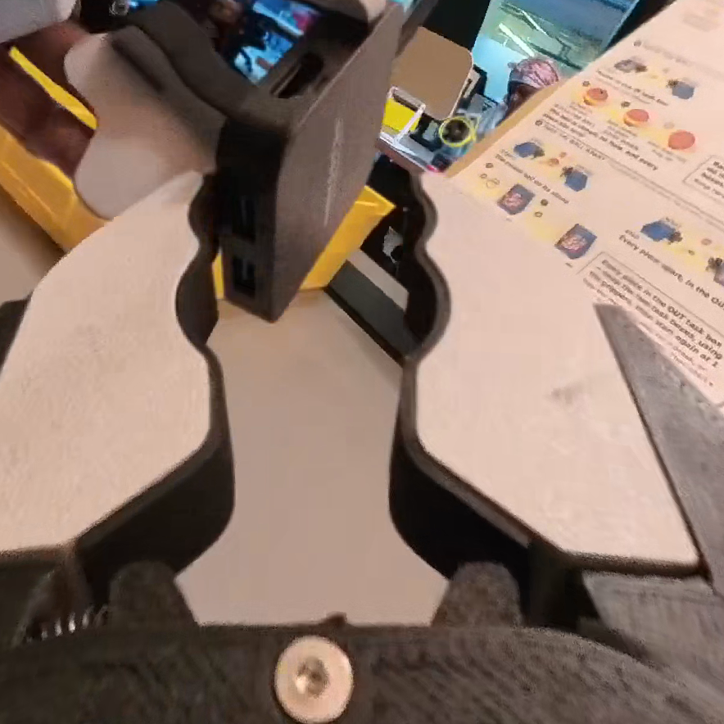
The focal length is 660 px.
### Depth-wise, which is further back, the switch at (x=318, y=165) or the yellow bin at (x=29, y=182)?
The yellow bin.

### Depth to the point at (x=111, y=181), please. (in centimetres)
Approx. 17.2 cm.

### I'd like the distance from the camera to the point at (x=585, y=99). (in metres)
Approx. 0.569 m.

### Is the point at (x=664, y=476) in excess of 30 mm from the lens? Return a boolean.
True

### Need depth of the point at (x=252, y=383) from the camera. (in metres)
Approx. 0.424 m.

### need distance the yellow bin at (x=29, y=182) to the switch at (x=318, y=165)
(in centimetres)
Approx. 33.8 cm.

